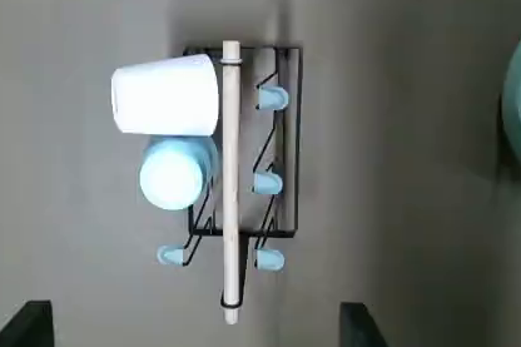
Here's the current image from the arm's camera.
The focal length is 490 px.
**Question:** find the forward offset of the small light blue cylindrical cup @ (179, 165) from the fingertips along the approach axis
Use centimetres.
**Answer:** 26.8

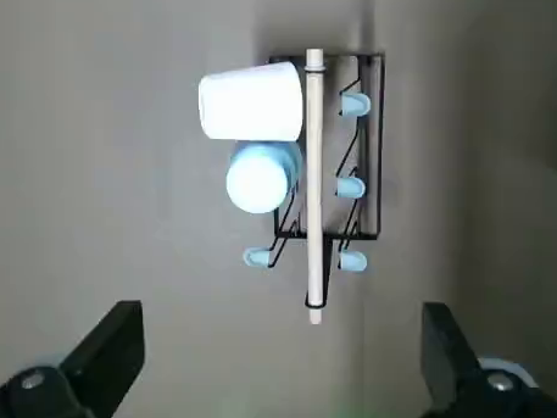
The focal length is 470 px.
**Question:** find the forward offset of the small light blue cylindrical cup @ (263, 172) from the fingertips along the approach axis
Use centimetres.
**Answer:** 26.8

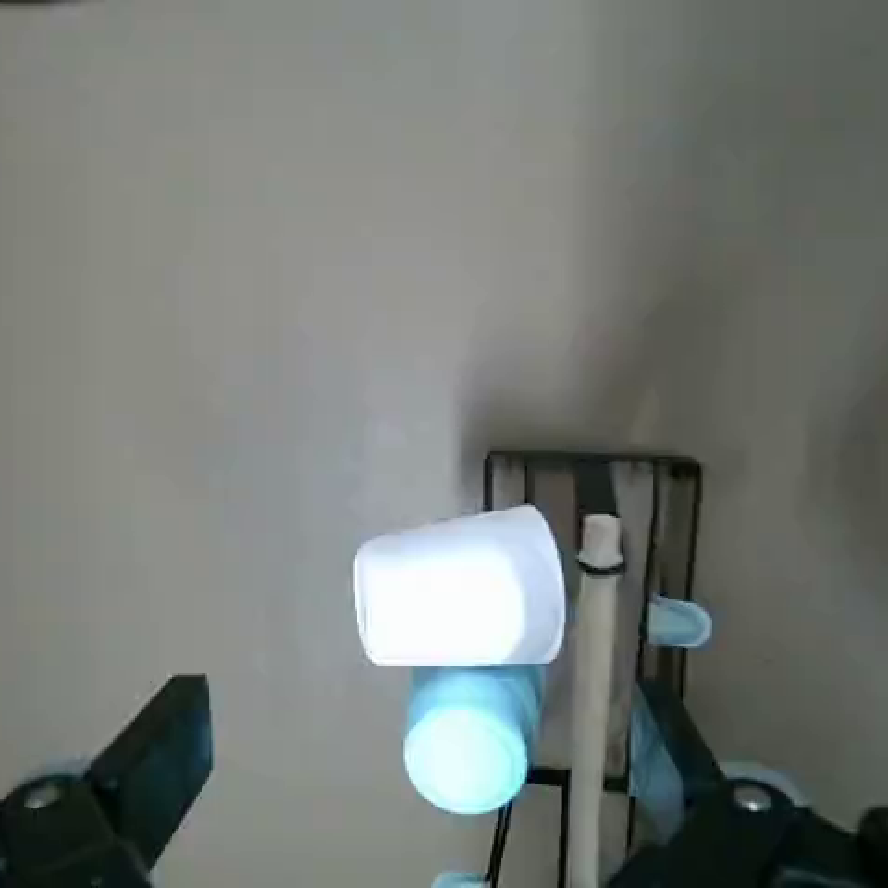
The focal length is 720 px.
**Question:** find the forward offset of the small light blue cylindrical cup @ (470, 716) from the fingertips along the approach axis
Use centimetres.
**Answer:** 15.1

